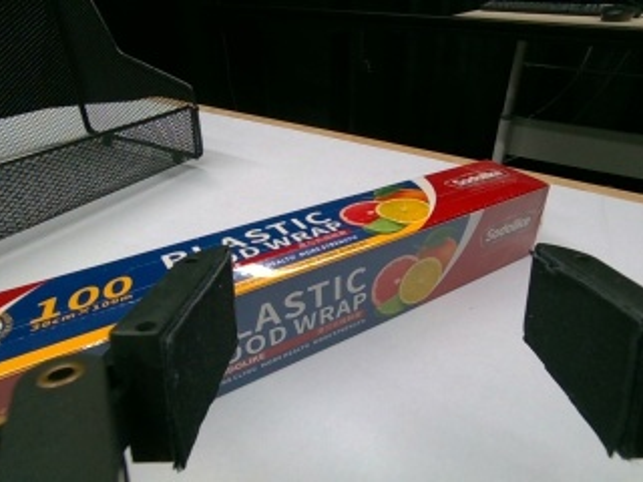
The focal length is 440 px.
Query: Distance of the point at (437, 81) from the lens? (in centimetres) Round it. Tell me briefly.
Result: About 202 cm from the camera.
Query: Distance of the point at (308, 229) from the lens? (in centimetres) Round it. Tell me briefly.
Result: About 22 cm from the camera.
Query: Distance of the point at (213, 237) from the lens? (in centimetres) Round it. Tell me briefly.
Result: About 22 cm from the camera.
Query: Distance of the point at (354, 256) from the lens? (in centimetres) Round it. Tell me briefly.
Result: About 21 cm from the camera.
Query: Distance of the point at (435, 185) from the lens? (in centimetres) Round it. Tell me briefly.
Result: About 27 cm from the camera.
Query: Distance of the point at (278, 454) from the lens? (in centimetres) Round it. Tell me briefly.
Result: About 18 cm from the camera.
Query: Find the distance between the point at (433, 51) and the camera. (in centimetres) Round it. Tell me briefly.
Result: 195 cm, roughly.
